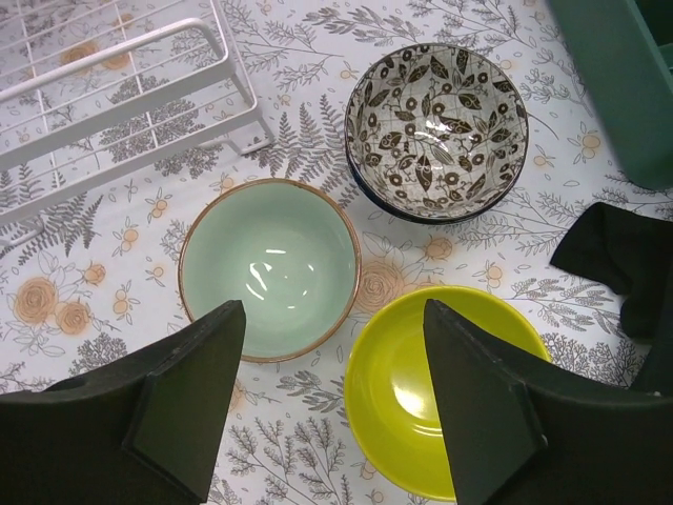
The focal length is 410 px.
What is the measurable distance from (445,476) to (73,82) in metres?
0.459

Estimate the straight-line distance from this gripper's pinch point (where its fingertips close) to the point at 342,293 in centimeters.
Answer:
11.6

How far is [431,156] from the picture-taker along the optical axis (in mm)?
308

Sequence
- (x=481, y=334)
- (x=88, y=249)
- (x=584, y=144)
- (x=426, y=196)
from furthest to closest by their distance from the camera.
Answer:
(x=88, y=249)
(x=584, y=144)
(x=426, y=196)
(x=481, y=334)

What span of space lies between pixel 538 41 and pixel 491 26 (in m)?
0.041

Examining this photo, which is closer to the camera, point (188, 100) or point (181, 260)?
point (181, 260)

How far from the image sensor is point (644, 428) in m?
0.045

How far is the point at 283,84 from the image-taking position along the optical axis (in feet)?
1.193

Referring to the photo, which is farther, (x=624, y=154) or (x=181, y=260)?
(x=624, y=154)

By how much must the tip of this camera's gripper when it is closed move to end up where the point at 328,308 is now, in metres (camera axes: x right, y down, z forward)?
(-0.004, 0.014, 0.121)

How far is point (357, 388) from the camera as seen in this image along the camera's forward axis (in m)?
0.261

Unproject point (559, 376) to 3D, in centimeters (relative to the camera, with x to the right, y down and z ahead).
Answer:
(4.4, 2.3, 8.0)

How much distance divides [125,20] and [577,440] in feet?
1.622

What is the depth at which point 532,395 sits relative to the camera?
6.8 centimetres

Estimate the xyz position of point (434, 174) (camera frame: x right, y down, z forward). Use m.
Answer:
(0.072, -0.061, 0.305)

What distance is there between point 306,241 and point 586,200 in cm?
21.3

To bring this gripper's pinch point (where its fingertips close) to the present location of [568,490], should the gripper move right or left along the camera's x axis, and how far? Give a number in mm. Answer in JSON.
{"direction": "right", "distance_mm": 36}

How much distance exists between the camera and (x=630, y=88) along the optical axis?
27.1 cm

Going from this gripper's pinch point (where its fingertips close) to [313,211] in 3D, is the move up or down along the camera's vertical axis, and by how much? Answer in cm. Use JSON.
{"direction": "up", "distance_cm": 4.9}

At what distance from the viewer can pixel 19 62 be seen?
407 millimetres

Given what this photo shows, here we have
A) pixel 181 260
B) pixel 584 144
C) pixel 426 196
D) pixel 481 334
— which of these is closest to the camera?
pixel 481 334

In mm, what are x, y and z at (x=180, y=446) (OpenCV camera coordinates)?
(-35, 42, 92)

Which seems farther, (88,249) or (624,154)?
(88,249)

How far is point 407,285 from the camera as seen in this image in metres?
0.312

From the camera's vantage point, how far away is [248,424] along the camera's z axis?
1.001 feet

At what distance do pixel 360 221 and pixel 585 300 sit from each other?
0.174 meters
